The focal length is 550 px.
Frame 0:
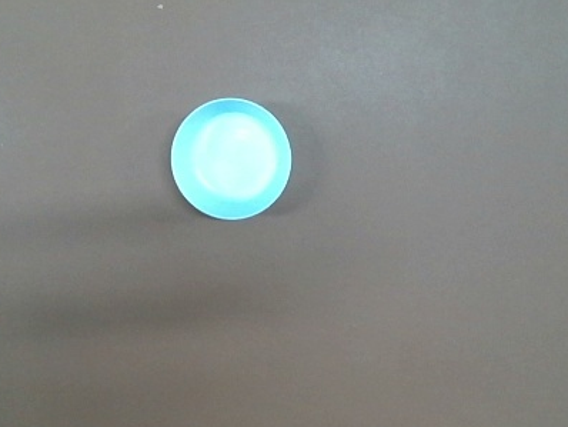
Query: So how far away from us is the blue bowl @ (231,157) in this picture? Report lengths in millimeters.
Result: about 594 millimeters
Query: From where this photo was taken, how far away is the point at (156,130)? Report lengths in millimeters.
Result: about 589 millimeters
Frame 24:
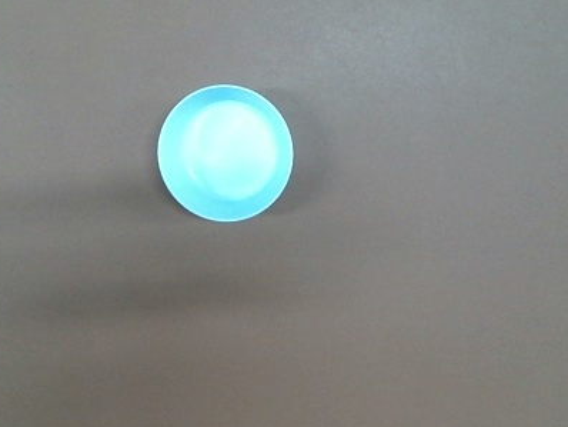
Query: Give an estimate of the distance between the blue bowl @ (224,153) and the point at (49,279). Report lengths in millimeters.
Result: about 225 millimeters
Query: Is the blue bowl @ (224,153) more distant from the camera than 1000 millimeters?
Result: no
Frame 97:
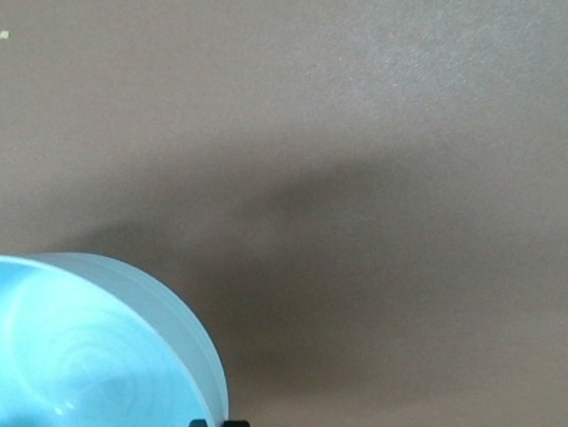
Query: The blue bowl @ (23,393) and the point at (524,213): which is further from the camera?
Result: the point at (524,213)
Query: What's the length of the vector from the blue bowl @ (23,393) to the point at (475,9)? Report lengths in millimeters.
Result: about 232 millimeters
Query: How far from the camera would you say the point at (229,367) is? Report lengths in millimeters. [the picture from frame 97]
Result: about 274 millimeters
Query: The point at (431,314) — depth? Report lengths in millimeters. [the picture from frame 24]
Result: about 561 millimeters
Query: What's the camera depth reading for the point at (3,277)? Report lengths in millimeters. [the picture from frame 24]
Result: about 554 millimeters
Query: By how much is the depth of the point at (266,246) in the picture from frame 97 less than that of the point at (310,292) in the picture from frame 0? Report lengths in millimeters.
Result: 358 millimeters
